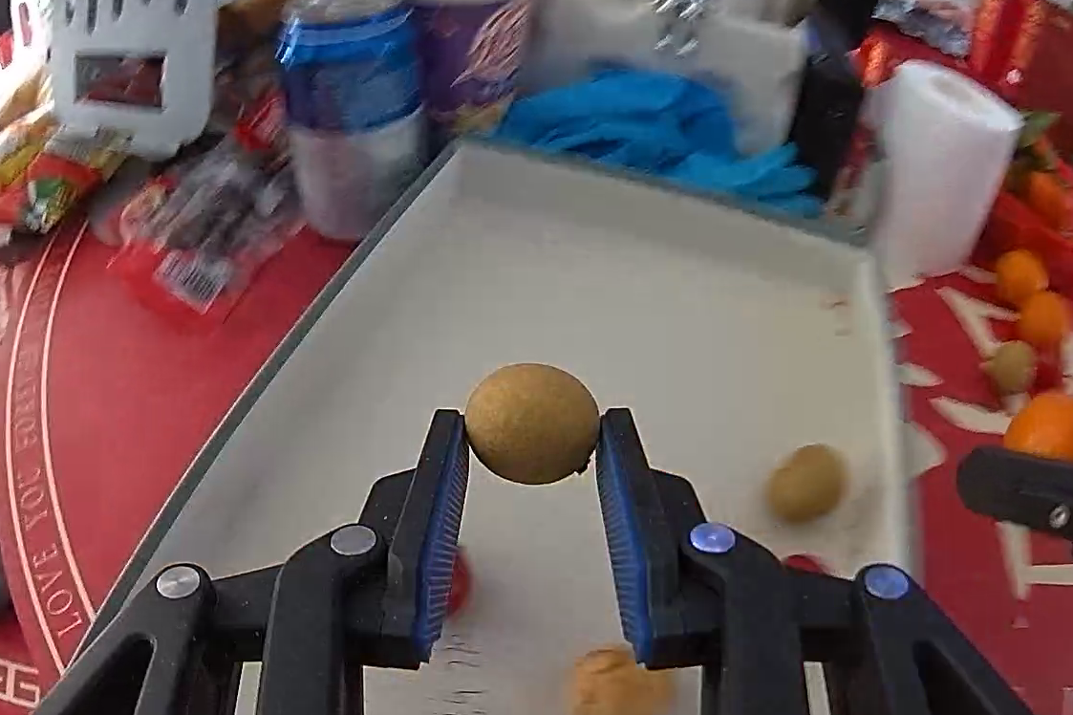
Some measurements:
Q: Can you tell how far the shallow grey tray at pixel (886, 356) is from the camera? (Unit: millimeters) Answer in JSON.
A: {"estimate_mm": 192}
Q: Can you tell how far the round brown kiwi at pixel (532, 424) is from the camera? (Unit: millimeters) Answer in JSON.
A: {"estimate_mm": 107}
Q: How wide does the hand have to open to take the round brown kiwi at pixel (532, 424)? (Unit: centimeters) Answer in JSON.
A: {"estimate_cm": 2.6}
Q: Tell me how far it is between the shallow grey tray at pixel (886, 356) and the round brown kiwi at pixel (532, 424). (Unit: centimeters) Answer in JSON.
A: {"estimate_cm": 15.9}
